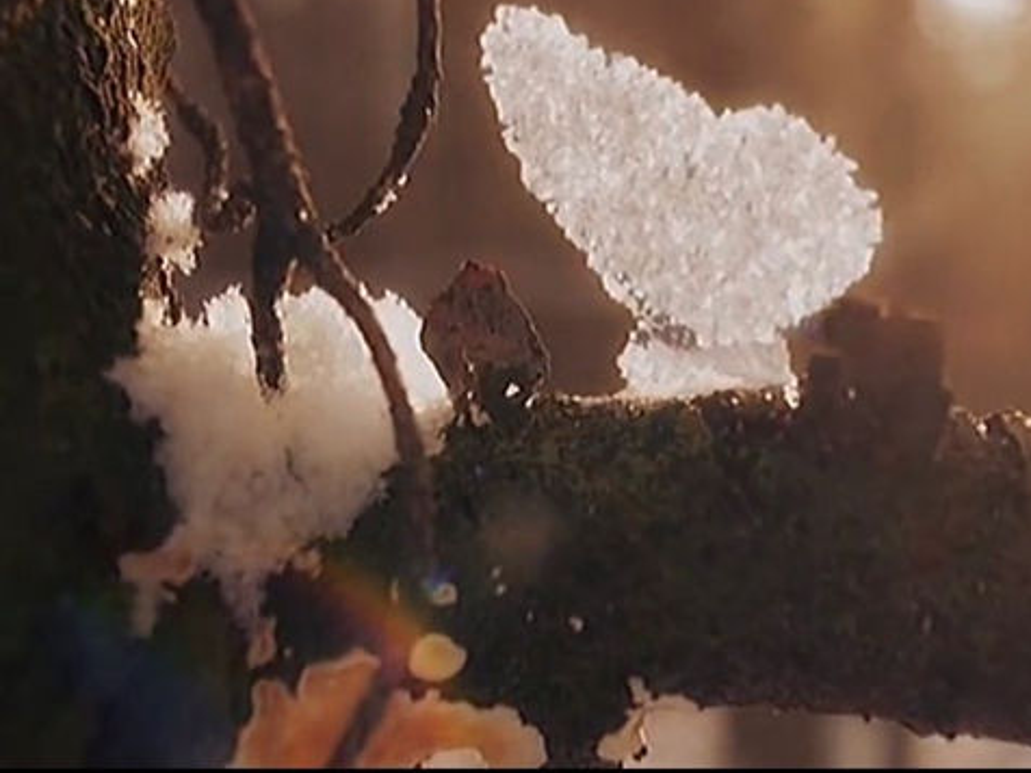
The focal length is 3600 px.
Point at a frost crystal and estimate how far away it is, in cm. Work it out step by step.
Position in the image: (681, 202)
Endpoints: (486, 29), (806, 315)
Size in the image = √((806 − 486)² + (315 − 29)²) = 429 px
Physical size ≈ 4.0 cm
Distance from the camera = focal length × physical size ÷ size in the image = 3600 × 4.0 ÷ 429 = 33.6 cm
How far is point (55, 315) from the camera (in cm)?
31.6
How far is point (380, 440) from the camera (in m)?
0.32
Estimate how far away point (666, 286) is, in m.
0.34
